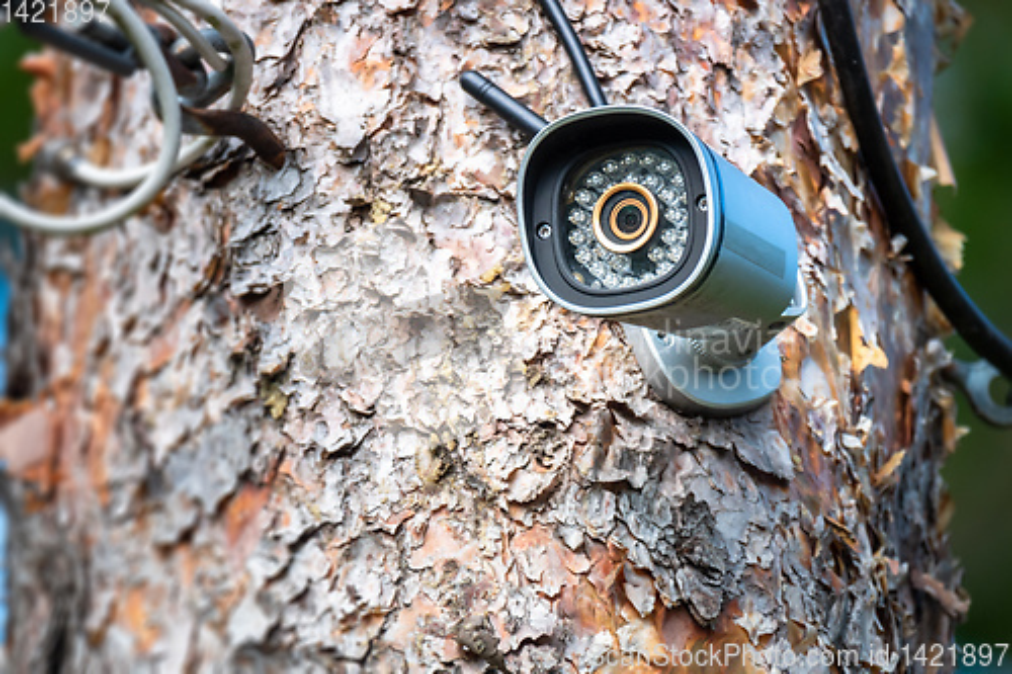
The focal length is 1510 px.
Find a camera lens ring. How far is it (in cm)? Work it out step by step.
Position in the image: (618, 227)
Endpoints: (608, 247), (644, 187)
Apparent size = √((644 - 608)² + (247 - 187)²) = 70 px
True size ≈ 2.5 cm
Depth = focal length · true size / apparent size = 1510 · 2.5 / 70 = 53.9 cm
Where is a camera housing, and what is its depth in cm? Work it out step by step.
Position in the image: (664, 251)
Endpoints: (551, 126), (778, 385)
Apparent size = √((778 - 551)² + (385 - 126)²) = 344 px
True size ≈ 12.4 cm
Depth = focal length · true size / apparent size = 1510 · 12.4 / 344 = 54.4 cm
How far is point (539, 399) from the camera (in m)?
0.595
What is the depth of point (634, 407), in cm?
59.1
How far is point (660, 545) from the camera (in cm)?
57.7
